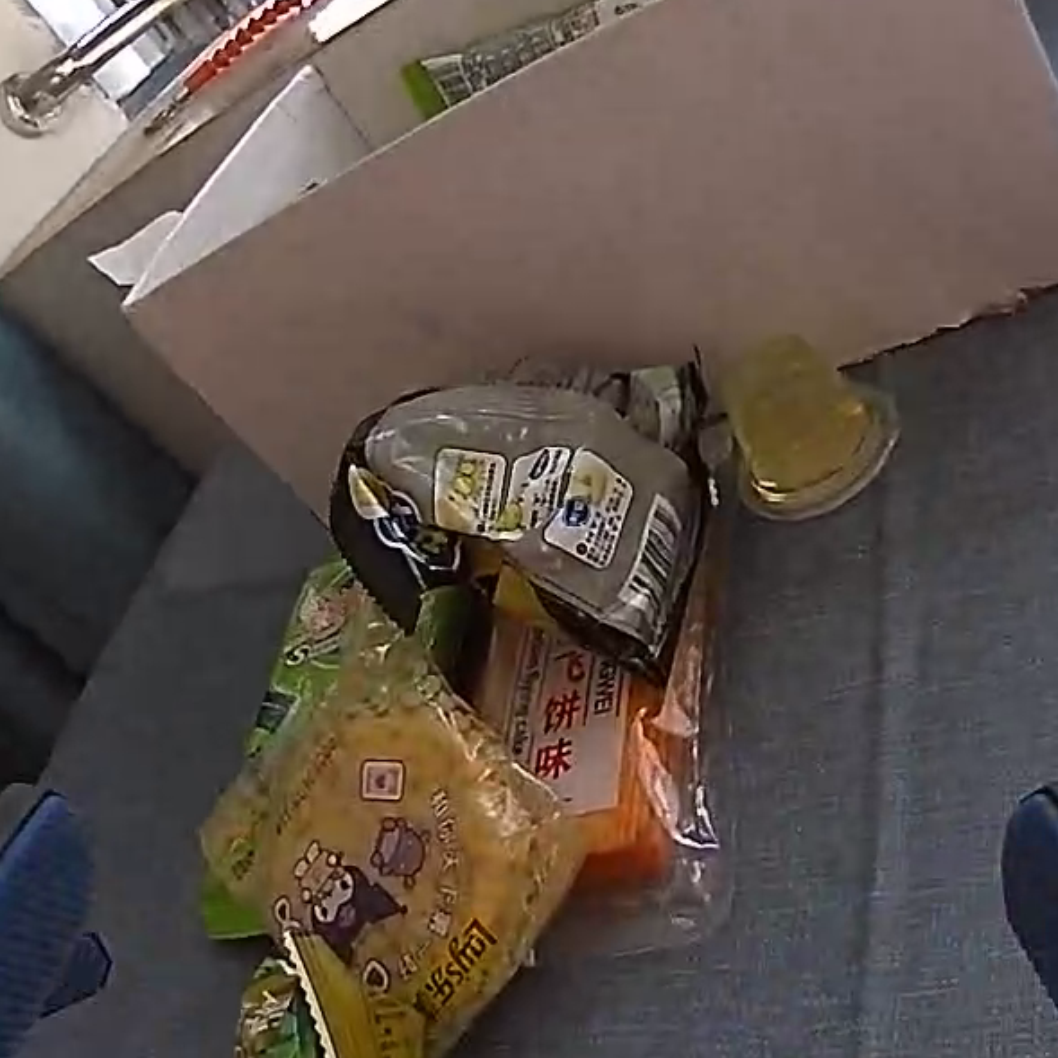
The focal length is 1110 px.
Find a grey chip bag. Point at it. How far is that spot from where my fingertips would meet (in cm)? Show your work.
Where the fingertips would meet: at (544, 783), depth ≈ 12.9 cm
Grey chip bag: at (552, 480), depth ≈ 25.4 cm
Ahead = object depth - fingertip depth = 25.4 - 12.9 = 12.5 cm
Right of the fingertips ≈ 0.3 cm
Down from the fingertips ≈ -3.6 cm
Straight-line distance = √(ahead² + right² + down²) = √(12.5² + 0.3² + (-3.6)²) = 13.0 cm
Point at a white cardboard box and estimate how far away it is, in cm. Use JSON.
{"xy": [830, 141], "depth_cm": 26.1}
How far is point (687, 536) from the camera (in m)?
0.266
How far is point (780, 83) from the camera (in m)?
0.253
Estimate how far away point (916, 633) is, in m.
0.230
